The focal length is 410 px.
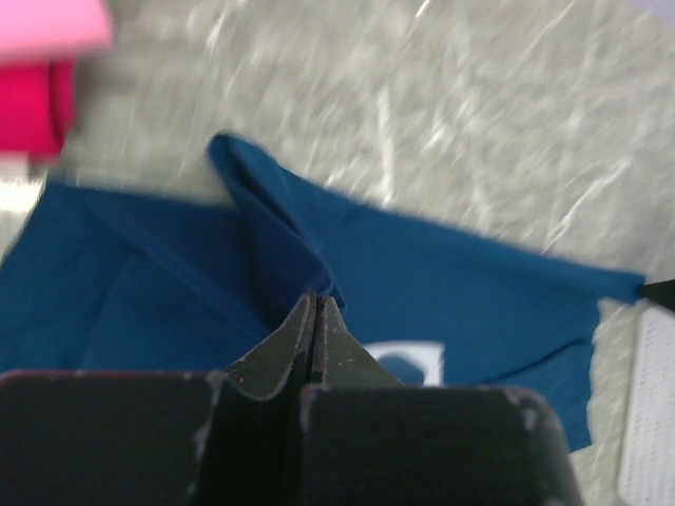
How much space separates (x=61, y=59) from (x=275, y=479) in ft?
0.704

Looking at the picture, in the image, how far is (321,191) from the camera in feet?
1.065

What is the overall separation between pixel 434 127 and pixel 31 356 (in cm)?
35.1

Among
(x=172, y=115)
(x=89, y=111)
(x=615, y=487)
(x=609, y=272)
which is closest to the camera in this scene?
(x=89, y=111)

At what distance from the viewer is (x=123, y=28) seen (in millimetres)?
252

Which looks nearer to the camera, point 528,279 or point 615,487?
point 528,279

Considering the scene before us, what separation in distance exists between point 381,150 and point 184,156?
16.1 cm

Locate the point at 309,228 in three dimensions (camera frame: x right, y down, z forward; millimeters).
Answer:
(-20, -21, 322)

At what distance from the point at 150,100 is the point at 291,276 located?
14.7 centimetres

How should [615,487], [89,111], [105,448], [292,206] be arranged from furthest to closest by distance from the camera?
[615,487]
[292,206]
[89,111]
[105,448]

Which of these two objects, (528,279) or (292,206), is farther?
(528,279)

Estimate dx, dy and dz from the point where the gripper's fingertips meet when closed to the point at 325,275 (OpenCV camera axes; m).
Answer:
(-0.002, -0.004, 0.141)

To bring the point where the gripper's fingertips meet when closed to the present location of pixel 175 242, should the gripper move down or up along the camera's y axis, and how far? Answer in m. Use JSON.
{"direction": "up", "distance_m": 0.026}

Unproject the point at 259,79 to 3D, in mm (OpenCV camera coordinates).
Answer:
(-55, -127, 296)

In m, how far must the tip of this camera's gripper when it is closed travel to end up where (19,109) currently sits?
0.155

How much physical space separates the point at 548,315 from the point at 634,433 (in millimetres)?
283

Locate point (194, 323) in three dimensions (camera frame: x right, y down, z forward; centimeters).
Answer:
(-9.8, 4.7, 28.6)

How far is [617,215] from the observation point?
53.9 centimetres

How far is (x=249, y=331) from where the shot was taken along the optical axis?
29.7cm

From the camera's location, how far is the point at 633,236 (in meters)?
0.563

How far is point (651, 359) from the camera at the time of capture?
59.0 centimetres

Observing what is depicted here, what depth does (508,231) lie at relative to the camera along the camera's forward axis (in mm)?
437

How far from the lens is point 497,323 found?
1.444 feet

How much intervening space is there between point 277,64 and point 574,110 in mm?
365

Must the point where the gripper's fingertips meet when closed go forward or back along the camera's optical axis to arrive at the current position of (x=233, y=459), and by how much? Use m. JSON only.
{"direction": "back", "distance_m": 0.105}

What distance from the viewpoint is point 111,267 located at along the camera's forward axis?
0.853 feet

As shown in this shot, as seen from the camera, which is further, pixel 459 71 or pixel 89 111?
pixel 459 71
